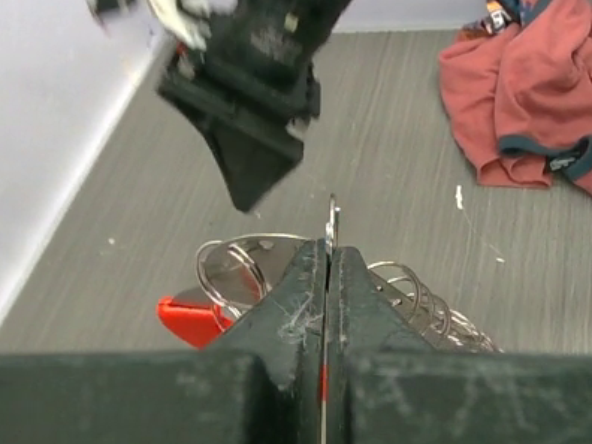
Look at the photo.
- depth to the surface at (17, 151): 31.7 inches
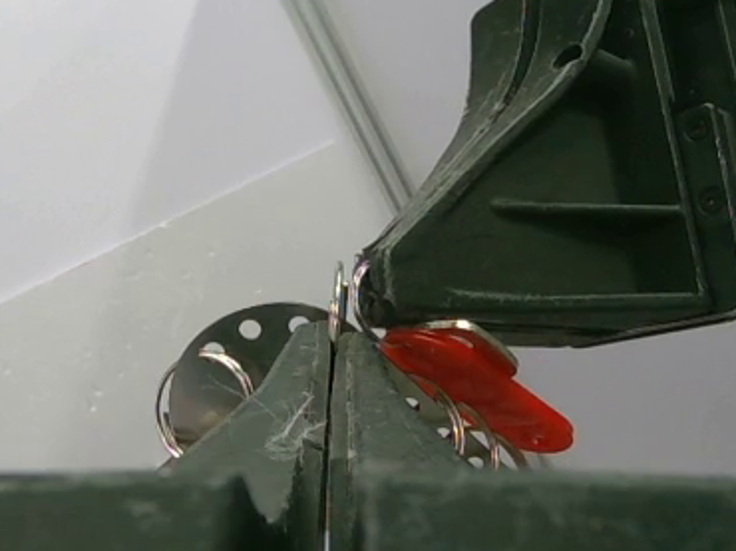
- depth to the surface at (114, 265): 28.8 inches
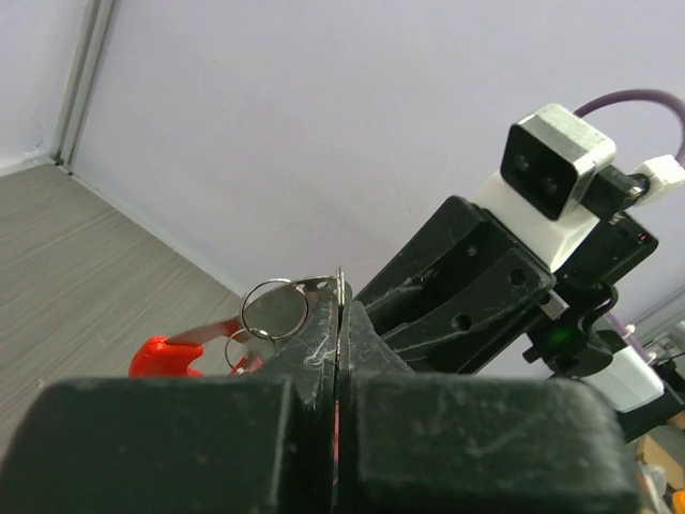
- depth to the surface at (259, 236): 31.3 inches
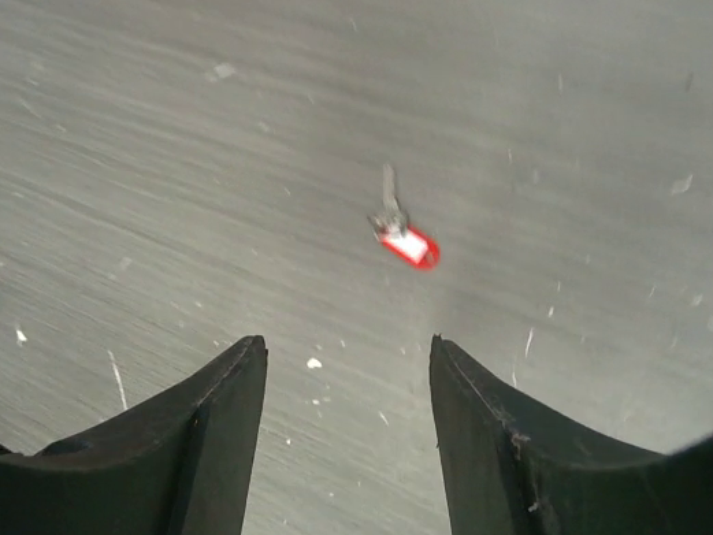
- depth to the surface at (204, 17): 17.2 inches
